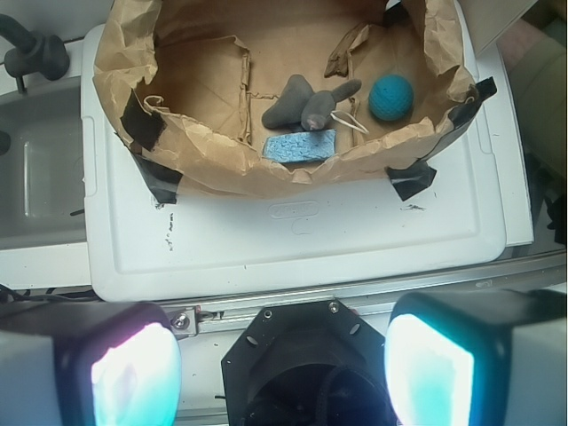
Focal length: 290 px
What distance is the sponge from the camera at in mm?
Maybe 269 mm.
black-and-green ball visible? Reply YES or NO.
NO
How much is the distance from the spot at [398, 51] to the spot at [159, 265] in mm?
Around 316 mm.
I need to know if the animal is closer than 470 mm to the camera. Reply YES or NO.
YES
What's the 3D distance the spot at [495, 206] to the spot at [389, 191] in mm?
It comes to 111 mm.
